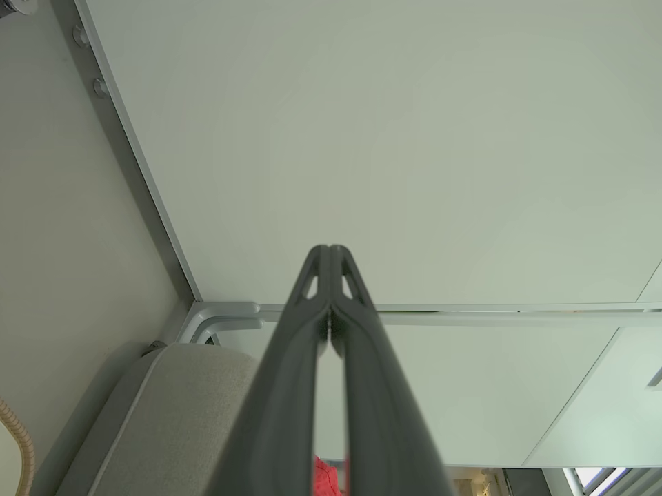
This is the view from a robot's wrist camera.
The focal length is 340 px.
> How far from the camera would you say point (352, 135) is? I need it in inches. A rough figure will do. Reply in plain English.
Close to 24 in.
> How much distance separates the camera from point (85, 211)? I need it in inches. A rough figure will do. Reply in plain English.
Around 24 in.
> In three-dimensional space, how far apart are point (32, 342) and point (209, 205)? I need it in inches. A rough figure will do. Reply in plain English.
The distance is about 15 in.
> I need to know: is point (531, 410) over 20 in from the camera? Write 1 for yes and 0 for no.
1
> Distance of point (209, 205) from the lens? I need it in inches. A rough figure will do. Reply in plain English.
The camera is 29 in from point (209, 205).
> Estimate the camera's range to point (293, 27). I need it in inches. A rough figure will do. Reply in plain English.
20 in from the camera.
